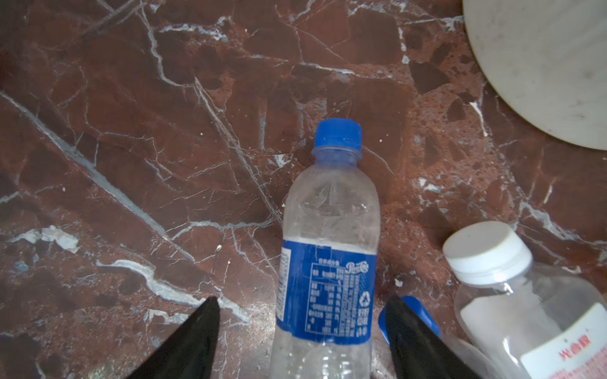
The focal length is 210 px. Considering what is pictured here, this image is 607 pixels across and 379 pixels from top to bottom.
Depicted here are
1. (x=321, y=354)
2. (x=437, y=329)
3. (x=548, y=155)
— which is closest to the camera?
(x=321, y=354)

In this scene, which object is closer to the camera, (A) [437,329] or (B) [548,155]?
(A) [437,329]

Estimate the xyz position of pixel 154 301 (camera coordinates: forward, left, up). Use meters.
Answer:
(0.164, 0.114, -0.081)

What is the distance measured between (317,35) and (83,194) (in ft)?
0.72

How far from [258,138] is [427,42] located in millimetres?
149

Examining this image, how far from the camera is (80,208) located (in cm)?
16.8

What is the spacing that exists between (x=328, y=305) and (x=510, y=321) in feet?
0.35

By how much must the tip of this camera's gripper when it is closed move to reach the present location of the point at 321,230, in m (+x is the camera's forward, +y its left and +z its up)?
(0.017, -0.011, 0.031)

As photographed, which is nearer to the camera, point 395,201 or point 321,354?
point 321,354

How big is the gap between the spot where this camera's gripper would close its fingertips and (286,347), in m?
0.03

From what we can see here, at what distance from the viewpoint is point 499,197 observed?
0.16 metres

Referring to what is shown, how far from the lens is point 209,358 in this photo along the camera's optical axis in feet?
0.28

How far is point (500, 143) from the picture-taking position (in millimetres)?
161

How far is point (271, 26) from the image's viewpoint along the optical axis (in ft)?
0.56

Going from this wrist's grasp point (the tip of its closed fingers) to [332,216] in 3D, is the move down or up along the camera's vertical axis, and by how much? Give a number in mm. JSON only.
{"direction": "up", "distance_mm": 37}

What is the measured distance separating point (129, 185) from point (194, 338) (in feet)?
0.48

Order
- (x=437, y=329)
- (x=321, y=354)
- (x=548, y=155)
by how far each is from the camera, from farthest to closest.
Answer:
1. (x=548, y=155)
2. (x=437, y=329)
3. (x=321, y=354)

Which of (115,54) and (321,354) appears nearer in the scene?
(321,354)

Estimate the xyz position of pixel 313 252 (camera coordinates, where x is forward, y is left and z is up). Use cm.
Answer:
(10.9, -0.6, -3.0)

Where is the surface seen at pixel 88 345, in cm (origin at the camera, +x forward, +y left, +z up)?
(16.4, 16.5, -11.3)

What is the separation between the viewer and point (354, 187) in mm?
116

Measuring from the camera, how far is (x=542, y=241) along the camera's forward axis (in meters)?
0.16

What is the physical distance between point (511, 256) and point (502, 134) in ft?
0.31

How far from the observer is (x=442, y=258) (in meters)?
0.16

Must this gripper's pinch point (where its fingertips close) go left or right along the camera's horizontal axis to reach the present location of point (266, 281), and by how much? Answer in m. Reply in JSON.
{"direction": "left", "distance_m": 0.027}

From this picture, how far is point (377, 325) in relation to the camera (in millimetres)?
157

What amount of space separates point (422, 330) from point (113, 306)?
0.21 metres
